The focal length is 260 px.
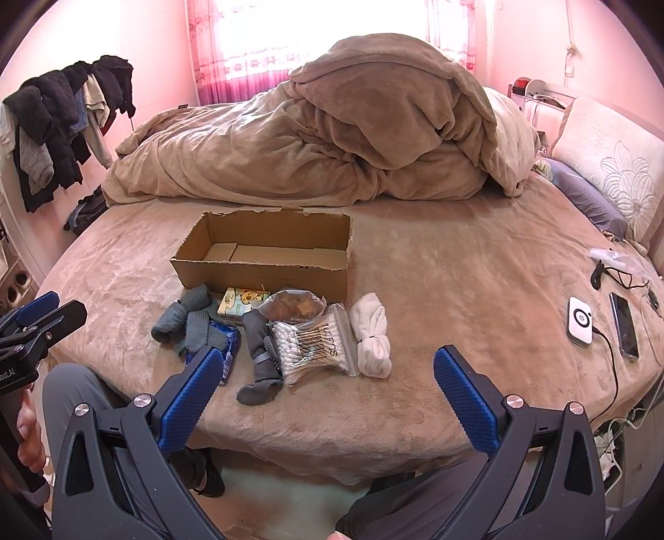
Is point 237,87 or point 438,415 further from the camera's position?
point 237,87

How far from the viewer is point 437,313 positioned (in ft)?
1.066

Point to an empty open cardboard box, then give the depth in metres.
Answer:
[266,272], 0.311 metres

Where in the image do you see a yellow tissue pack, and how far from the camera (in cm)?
(243, 301), 32.1 cm

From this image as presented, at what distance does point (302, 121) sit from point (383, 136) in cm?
19.5

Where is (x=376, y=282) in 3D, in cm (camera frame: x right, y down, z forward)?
(7.1, 1.5, 37.3)

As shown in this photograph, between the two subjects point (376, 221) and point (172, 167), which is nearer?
point (376, 221)

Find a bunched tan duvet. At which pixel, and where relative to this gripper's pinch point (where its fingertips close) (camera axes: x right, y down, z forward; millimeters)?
(332, 137), offset (8, -314, 348)

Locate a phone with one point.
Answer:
[625, 326]

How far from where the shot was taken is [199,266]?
31.6 cm

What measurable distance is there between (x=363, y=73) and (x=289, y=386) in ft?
1.520

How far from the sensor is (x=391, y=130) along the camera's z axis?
0.393 metres

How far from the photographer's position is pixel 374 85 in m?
0.328

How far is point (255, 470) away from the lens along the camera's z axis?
539mm

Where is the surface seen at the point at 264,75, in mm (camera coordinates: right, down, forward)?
(-684, -2110, 2091)

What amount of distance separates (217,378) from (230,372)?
0.206 metres

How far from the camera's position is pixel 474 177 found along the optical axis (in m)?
0.543

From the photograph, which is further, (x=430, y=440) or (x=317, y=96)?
(x=317, y=96)

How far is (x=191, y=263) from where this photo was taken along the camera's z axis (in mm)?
316

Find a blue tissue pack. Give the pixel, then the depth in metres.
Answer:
(228, 345), 0.285 metres

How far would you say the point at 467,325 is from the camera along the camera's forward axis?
30.6 cm

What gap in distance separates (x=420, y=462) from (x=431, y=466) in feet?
0.082

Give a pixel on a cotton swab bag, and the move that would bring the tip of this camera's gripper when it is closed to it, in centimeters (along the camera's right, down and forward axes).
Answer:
[318, 347], offset (-1.2, 4.4, 13.7)
